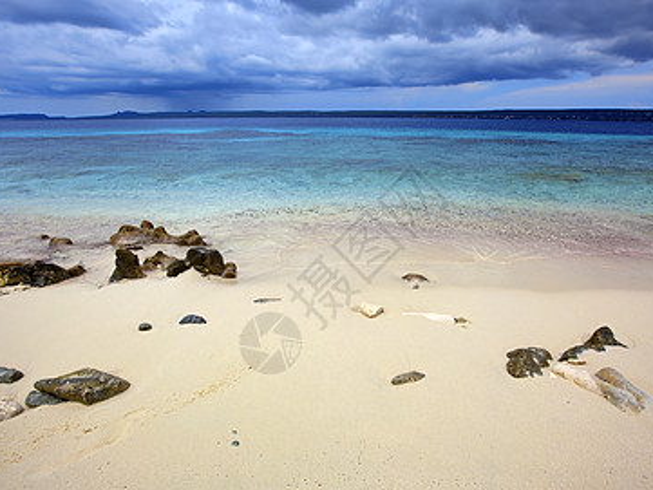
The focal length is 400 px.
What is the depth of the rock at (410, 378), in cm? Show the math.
Edge pixels: (390, 382), (425, 374)
Physical size ≈ 34.5 cm
Size in pixels = √((425 - 390)² + (382 - 374)²) = 36 px
Distance from the camera = focal length × physical size / size in pixels = 400 × 34.5 / 36 = 383.3 cm
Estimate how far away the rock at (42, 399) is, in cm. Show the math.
Edge pixels: (25, 405), (63, 400)
Physical size ≈ 33.0 cm
Size in pixels = √((63 - 25)² + (405 - 400)²) = 38 px
Distance from the camera = focal length × physical size / size in pixels = 400 × 33.0 / 38 = 347.4 cm
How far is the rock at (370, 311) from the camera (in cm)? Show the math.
Edge pixels: (357, 307), (384, 312)
Physical size ≈ 36.3 cm
Size in pixels = √((384 - 357)² + (312 - 307)²) = 27 px
Distance from the camera = focal length × physical size / size in pixels = 400 × 36.3 / 27 = 537.8 cm
